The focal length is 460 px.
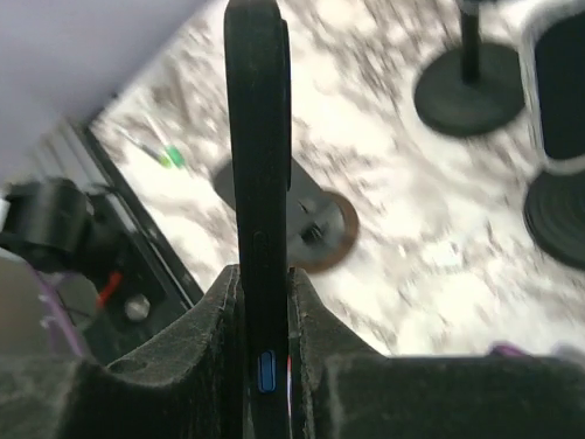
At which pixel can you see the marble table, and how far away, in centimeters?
[399, 228], 43.5 centimeters

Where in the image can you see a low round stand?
(320, 228)

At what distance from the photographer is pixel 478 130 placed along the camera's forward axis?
0.430 m

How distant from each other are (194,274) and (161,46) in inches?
16.70

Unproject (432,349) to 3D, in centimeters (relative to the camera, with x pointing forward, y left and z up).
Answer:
(38.5, -11.7, -10.9)

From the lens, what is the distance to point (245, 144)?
96 mm

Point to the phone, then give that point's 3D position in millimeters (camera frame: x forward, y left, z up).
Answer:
[257,133], at (95, 7, 18)

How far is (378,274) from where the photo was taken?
1.401 feet

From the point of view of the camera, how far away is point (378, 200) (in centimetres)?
45.5

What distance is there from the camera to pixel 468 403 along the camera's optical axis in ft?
0.103

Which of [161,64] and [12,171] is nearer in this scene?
[161,64]

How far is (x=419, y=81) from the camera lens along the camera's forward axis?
18.50 inches

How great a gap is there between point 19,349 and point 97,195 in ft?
0.716

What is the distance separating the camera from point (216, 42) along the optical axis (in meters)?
0.647

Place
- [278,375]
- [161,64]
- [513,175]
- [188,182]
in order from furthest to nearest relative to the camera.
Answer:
[161,64]
[188,182]
[513,175]
[278,375]

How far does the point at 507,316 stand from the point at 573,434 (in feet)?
1.248

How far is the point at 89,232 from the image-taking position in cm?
49.6

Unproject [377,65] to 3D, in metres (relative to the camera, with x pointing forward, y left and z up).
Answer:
(0.518, -0.096, 0.174)

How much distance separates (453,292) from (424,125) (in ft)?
0.570

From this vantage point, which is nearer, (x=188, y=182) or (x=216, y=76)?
(x=188, y=182)
